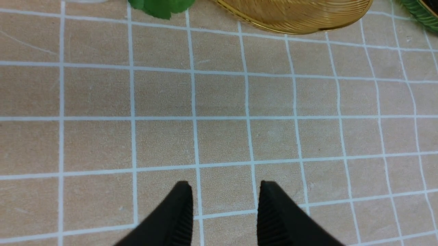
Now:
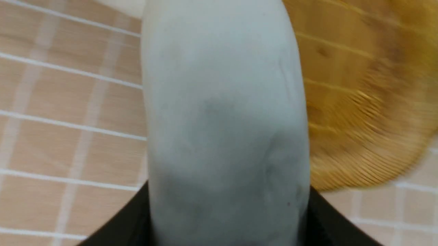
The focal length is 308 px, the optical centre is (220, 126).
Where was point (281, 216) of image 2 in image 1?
moved
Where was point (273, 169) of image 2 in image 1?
moved
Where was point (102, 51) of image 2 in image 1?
out of view
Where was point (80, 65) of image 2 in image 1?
out of view
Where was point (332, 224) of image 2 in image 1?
on the gripper
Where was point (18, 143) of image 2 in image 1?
out of view
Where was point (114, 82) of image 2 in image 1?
out of view
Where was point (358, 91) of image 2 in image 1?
out of view
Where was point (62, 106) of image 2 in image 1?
out of view
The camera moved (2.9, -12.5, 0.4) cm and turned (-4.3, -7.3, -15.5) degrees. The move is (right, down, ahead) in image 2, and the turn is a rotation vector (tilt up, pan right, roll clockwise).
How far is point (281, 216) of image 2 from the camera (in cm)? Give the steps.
In image 1: it moved, so can't triangulate
Depth ≈ 8.2 cm
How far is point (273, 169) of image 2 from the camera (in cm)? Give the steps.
In image 1: it moved, so can't triangulate
Depth ≈ 7.9 cm
